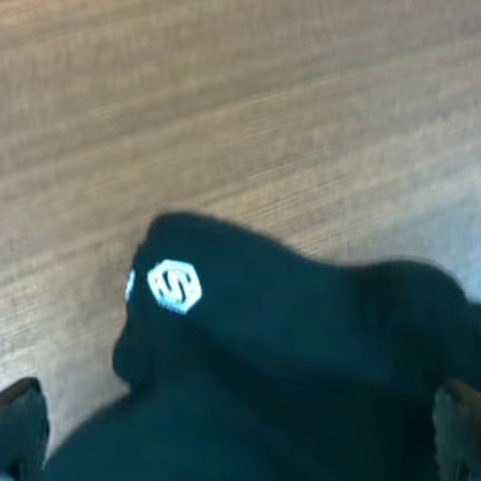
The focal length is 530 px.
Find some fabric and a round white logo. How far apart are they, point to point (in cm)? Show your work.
Fabric: at (288, 354), depth ~ 19.5 cm
Round white logo: at (173, 281), depth ~ 19.6 cm
Gap in the image plane ~ 5.0 cm
Depth gap = 19.6 - 19.5 = 0.1 cm
Distance = sqrt(gap in the image plane**2 + depth gap**2) = sqrt(5.0**2 + 0.1**2) = 5.0 cm
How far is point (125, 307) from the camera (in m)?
0.206
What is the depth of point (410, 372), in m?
0.196
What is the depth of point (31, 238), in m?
0.213
